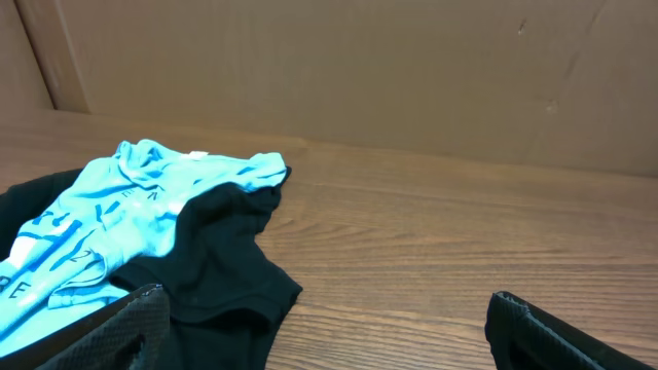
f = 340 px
Centering the tool tip on the blue T-shirt at pixel [113, 200] calls for a sideways translation of 0.227m to the left.
Projected onto the approach axis, the distance from the fingertips to the blue T-shirt at pixel [113, 200] comes to 0.234m.
Lining my fingers up with the black garment at pixel [222, 261] takes a sideways move of 0.099m to the left.
The approach-axis offset between the TCP and the black garment at pixel [222, 261] is 0.175m.
